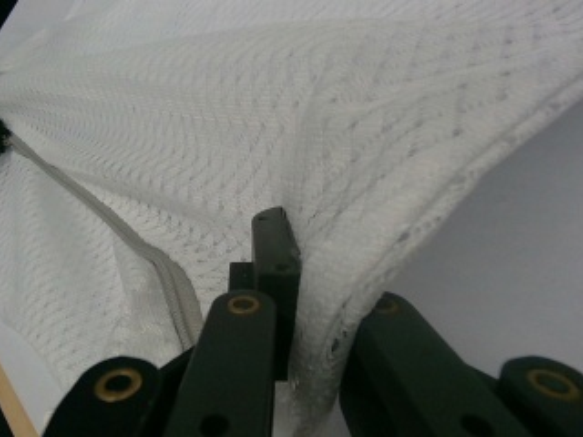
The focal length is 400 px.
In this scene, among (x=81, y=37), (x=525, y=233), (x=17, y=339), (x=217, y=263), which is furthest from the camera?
(x=81, y=37)

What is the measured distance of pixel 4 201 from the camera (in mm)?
247

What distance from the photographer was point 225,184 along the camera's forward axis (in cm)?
16.8

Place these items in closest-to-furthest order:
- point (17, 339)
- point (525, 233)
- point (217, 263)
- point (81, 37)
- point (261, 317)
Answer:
point (261, 317) < point (525, 233) < point (217, 263) < point (17, 339) < point (81, 37)

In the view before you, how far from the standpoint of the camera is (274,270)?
82 millimetres

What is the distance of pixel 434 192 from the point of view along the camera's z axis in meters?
0.092

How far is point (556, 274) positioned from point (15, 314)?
0.242 m

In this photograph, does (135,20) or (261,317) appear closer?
(261,317)

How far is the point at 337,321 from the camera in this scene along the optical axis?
0.240 feet

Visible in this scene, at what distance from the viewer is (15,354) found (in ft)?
0.667

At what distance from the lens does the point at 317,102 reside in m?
0.161

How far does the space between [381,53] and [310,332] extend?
0.120m

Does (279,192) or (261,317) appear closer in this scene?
(261,317)

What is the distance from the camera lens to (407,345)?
0.063m

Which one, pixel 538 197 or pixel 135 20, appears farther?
pixel 135 20

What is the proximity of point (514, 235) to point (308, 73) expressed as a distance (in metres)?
0.100

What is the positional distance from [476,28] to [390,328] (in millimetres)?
116

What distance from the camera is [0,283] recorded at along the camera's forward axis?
0.219m

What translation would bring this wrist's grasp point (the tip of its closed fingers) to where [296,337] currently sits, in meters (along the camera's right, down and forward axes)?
(0.003, 0.019, -0.029)

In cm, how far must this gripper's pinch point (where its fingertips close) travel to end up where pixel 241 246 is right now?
4.4

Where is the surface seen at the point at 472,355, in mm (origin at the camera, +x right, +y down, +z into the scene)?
(51, 39, 117)

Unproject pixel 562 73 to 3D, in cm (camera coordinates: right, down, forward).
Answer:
(6.3, -3.4, 9.8)

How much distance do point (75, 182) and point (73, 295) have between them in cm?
7.1

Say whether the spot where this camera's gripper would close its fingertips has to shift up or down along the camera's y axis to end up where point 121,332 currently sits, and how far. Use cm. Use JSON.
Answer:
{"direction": "down", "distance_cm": 4.3}

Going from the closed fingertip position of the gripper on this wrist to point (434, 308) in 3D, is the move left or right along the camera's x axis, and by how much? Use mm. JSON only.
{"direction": "right", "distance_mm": 45}

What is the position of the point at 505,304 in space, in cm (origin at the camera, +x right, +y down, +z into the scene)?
(6.0, 2.4, 11.7)
